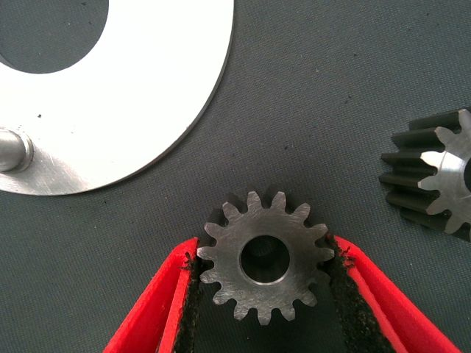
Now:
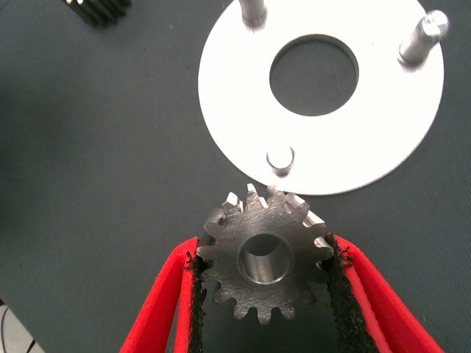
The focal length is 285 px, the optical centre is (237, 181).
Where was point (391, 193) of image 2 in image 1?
[190, 174]
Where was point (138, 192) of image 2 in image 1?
out of view
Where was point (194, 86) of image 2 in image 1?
out of view
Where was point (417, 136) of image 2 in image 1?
[208, 83]
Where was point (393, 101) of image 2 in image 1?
[167, 30]
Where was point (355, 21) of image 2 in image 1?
out of view
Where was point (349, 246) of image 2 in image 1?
on the gripper
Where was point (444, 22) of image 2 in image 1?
out of view
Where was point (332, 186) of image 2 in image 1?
[96, 176]
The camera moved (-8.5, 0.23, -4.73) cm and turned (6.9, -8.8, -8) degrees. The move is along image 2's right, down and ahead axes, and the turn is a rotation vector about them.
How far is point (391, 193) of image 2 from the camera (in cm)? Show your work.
Match in image 1: (190, 174)
Lens distortion: small
Corrected for the turn = (190, 174) rotated by (-6.9, 8.8, 8) degrees = (233, 205)
Parallax in x = 233 - 391 = -158 px
Pixels from centre = 233 - 237 = -4 px
Depth = (focal length × move right - pixels from centre × move ahead) / parallax = (285 × (-8.5) - (-4) × (-4.73)) / (-158) = (-2422.5 - 18.92) / (-158) = -2441.42 / (-158) = 15.5 cm
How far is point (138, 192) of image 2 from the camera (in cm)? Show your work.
Match in image 1: out of view, so can't triangulate
Depth by eye ≈ 17.5 cm
